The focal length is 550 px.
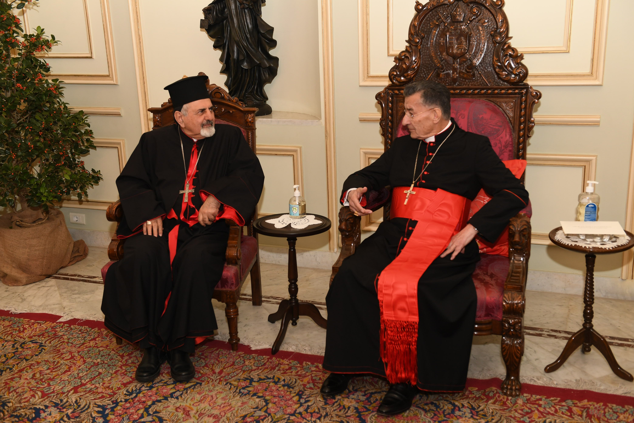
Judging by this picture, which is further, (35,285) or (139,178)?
(35,285)

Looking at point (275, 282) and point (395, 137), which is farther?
point (275, 282)

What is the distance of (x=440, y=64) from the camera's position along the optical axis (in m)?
3.22

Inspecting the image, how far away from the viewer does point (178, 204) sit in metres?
3.29

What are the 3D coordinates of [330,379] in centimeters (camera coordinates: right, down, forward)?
(7, 85, 275)

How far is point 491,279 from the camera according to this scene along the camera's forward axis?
270cm

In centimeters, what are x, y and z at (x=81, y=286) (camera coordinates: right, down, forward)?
(-182, 58, 423)

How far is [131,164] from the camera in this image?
3.32 metres

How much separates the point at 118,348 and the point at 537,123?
2.99 meters

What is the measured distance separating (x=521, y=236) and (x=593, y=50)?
149 cm

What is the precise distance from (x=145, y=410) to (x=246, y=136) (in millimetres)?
1748

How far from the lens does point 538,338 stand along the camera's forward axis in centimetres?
326

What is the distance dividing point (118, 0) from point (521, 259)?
3743 mm

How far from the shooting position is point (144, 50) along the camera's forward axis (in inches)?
179

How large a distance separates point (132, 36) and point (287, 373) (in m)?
3.09

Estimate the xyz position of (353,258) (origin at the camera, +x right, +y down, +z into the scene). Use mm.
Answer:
(189, 245, 2844)

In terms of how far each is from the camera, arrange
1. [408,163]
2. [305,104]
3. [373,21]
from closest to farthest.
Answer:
[408,163] → [373,21] → [305,104]

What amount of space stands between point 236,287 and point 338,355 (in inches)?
29.1

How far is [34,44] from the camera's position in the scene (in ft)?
13.4

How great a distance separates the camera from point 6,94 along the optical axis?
4.20 metres

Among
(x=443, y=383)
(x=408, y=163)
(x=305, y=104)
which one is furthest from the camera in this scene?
(x=305, y=104)

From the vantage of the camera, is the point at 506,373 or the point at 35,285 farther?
the point at 35,285

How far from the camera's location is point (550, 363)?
296 cm
